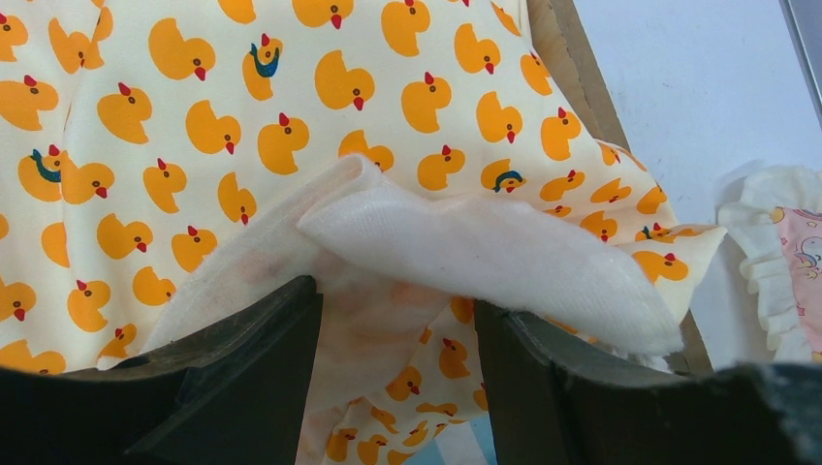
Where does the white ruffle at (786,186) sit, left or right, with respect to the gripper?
Right, I think.
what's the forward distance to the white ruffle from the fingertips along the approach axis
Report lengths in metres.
Something like 0.19 m.
